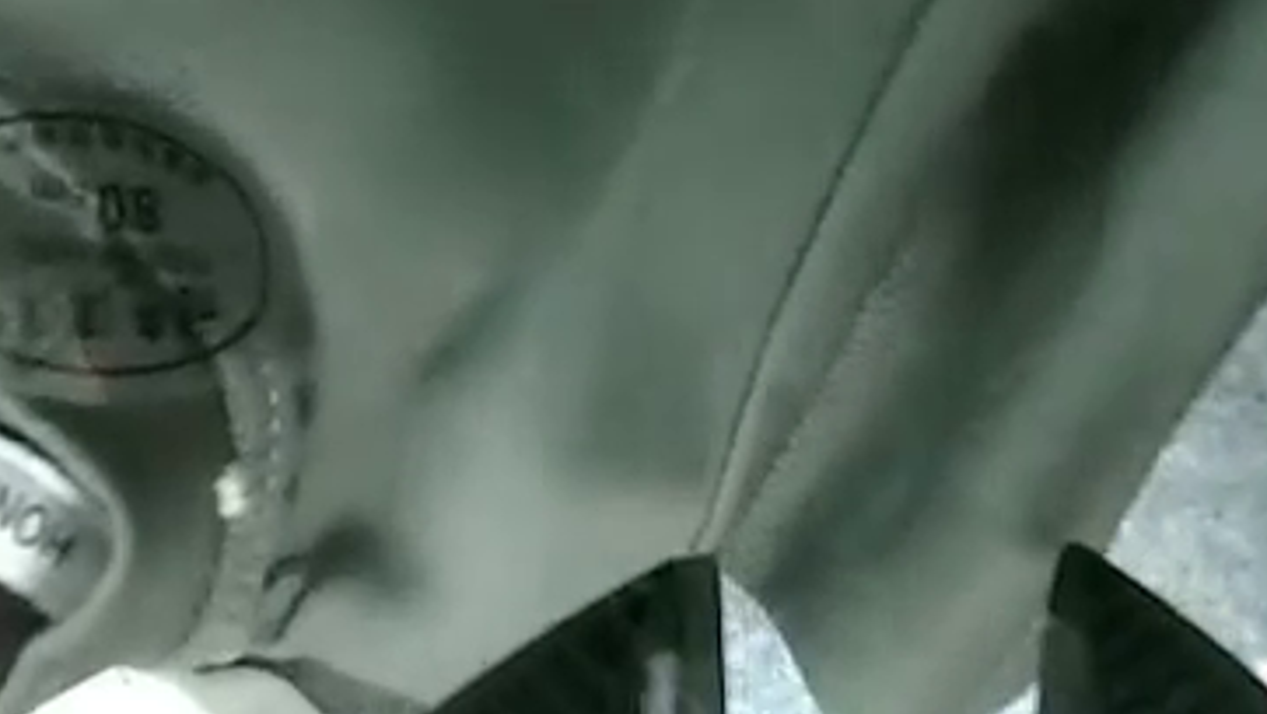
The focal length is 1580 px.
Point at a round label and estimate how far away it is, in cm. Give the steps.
Position in the image: (71, 229)
Opposite edges: (4, 359), (158, 133)
Span in the image = √((158 - 4)² + (359 - 133)²) = 273 px
True span ≈ 2.3 cm
Depth = focal length × true span / span in the image = 1580 × 2.3 / 273 = 13.3 cm
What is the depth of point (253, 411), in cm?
15.0
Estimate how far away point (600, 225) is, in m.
0.153
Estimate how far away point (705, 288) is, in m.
0.156
